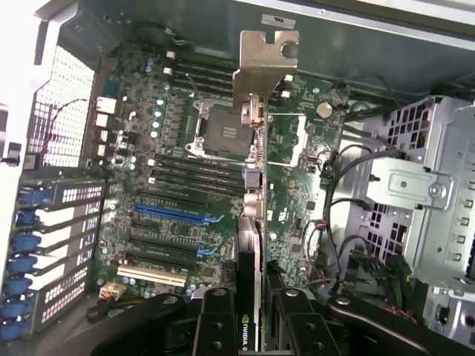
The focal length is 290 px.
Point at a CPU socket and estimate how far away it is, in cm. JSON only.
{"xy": [221, 139], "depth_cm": 37.3}
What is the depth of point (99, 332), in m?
0.08
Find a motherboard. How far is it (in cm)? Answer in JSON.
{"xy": [179, 151], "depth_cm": 37.4}
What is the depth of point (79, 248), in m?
0.33
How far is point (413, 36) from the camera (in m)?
0.23
